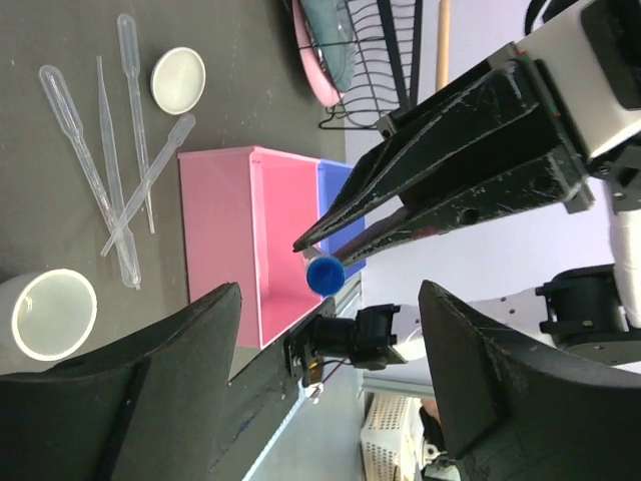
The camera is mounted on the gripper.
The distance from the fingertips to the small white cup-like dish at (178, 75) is 25 cm.
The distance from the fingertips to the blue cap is 2 cm.
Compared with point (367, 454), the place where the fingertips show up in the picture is higher.
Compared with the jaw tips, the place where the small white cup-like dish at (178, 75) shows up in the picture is higher.
